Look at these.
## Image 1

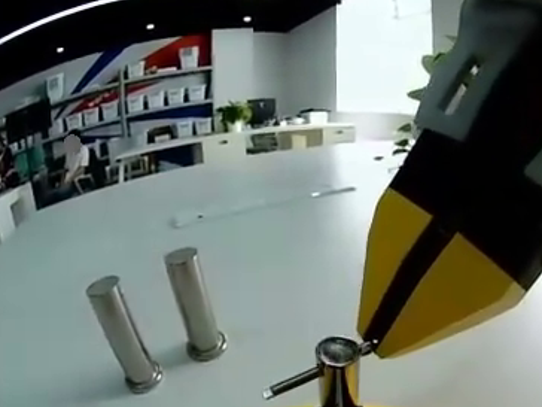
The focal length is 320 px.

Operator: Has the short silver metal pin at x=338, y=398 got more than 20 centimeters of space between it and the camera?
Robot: No
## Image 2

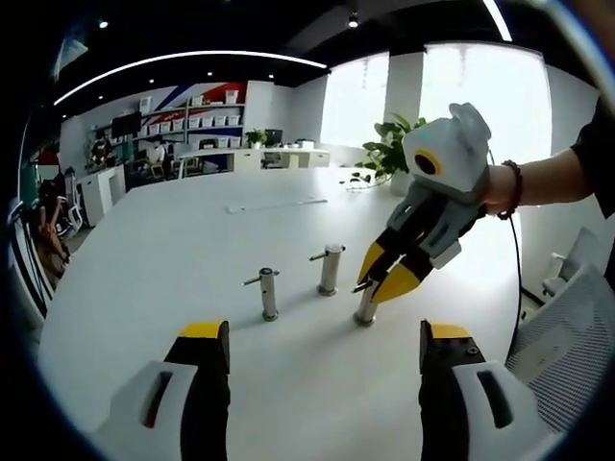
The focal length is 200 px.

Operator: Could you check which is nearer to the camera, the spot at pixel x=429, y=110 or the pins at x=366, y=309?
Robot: The pins at x=366, y=309
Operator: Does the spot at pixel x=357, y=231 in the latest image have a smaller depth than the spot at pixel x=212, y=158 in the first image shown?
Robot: Yes
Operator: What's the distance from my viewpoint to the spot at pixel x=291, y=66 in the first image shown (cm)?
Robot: About 542.2 centimeters
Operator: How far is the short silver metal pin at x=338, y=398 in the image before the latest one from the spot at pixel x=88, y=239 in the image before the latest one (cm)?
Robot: About 45.9 centimeters
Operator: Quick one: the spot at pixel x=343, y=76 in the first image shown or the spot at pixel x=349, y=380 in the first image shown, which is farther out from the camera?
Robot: The spot at pixel x=343, y=76 in the first image shown
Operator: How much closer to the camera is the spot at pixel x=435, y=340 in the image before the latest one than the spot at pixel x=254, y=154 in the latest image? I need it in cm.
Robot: 260.1 centimeters
